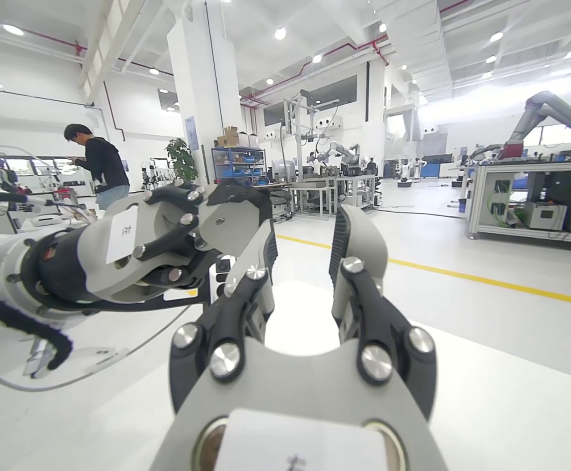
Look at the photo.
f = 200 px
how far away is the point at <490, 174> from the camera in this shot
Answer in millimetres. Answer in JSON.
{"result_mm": 2411}
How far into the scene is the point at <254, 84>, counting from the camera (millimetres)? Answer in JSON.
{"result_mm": 6151}
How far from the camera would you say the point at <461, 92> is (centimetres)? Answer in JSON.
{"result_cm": 564.9}
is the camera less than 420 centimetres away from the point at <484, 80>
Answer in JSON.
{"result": false}
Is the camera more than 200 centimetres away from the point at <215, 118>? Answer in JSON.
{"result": true}
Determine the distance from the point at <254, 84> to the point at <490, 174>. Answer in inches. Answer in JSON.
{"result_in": 254.0}
